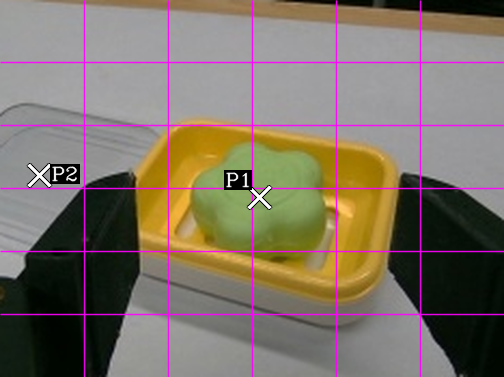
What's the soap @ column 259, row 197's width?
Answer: 6.3 cm
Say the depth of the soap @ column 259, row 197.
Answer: 21.1 cm
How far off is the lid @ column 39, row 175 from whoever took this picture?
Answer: 30.7 cm
